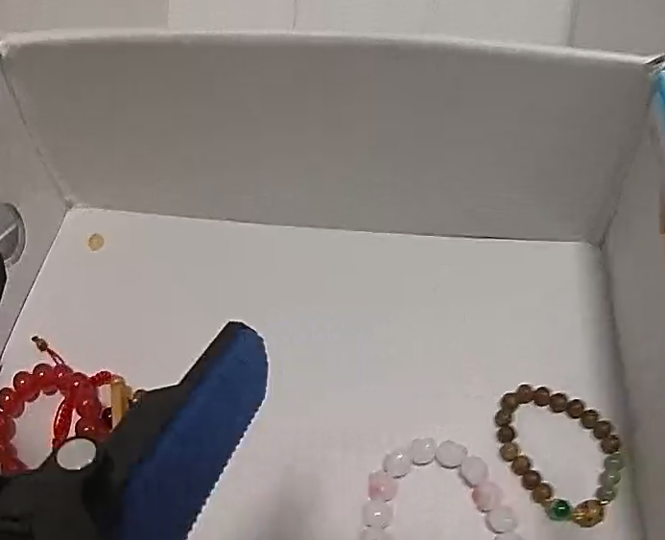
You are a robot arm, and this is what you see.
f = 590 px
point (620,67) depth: 8.3 inches.
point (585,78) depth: 8.6 inches.
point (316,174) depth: 11.6 inches.
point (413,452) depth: 9.7 inches.
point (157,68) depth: 10.2 inches.
